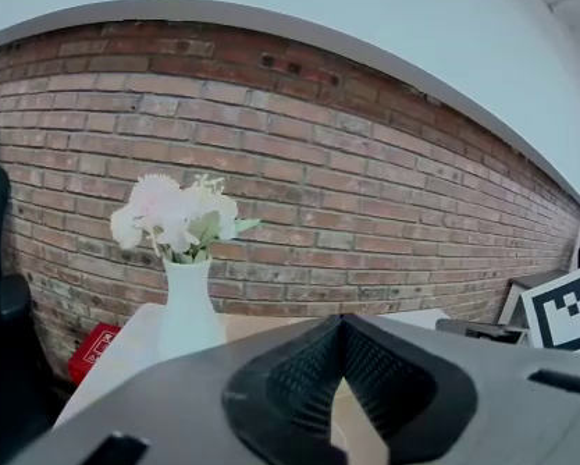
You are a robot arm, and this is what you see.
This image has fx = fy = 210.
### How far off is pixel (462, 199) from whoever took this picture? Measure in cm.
65.9 centimetres

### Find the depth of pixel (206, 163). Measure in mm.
544 millimetres

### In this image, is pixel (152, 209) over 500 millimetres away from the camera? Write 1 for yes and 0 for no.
0

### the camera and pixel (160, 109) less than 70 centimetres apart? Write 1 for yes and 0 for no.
1

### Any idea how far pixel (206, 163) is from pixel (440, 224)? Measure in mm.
821 millimetres

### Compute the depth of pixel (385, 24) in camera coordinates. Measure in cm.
35.2 centimetres

